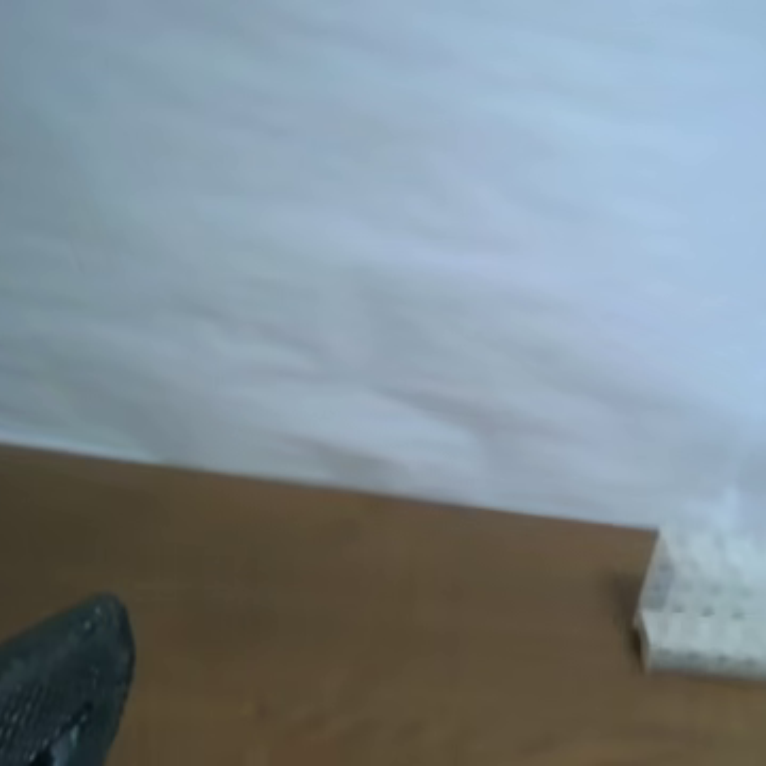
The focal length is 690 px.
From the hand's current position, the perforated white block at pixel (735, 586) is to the right.
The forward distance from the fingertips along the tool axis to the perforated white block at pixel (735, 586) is 30.3 cm.
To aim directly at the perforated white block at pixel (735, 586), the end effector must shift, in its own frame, down.
